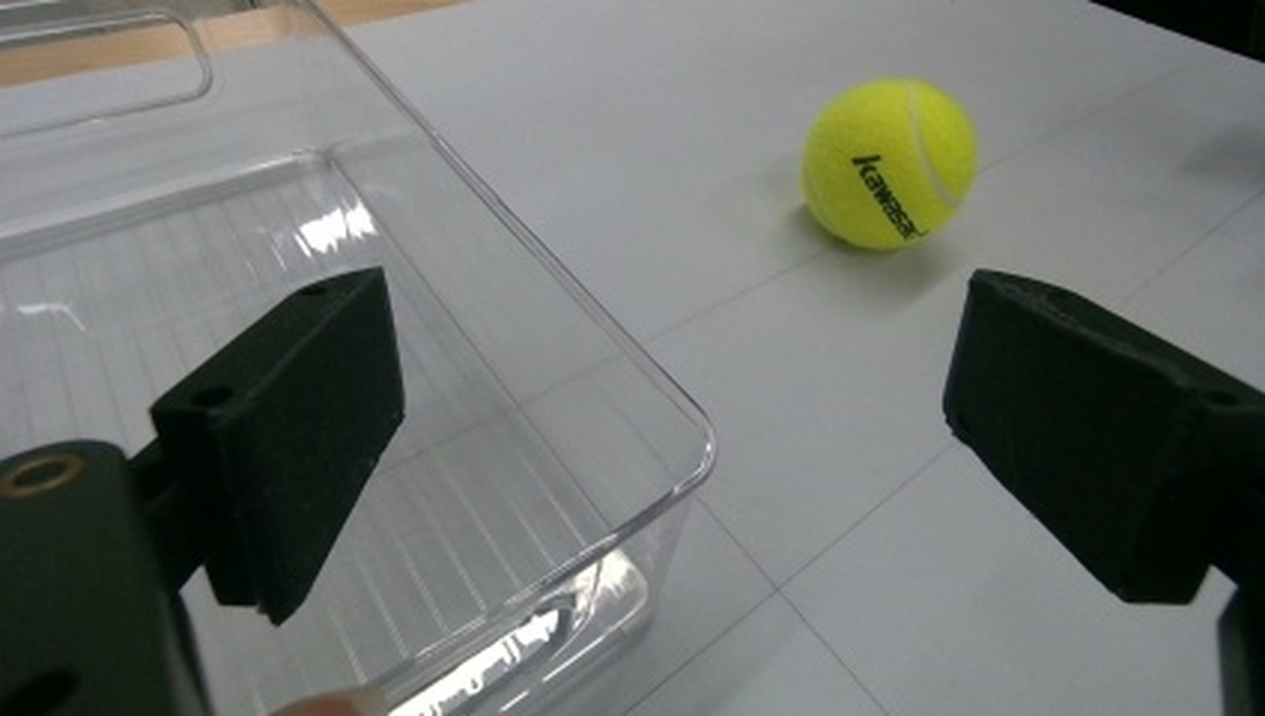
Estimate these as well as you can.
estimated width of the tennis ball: 62 millimeters
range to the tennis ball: 235 millimeters
